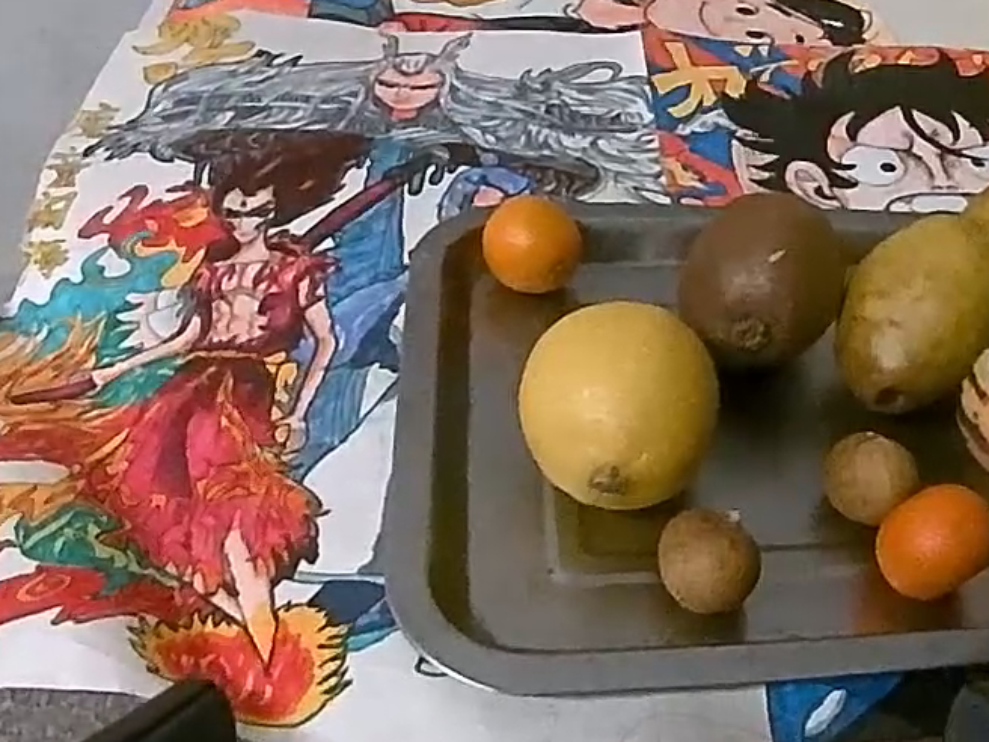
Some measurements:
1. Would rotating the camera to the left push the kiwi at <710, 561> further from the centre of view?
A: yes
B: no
A
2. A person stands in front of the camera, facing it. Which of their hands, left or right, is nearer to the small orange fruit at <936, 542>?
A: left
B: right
A
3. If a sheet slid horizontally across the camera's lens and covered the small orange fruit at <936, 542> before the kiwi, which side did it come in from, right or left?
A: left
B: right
B
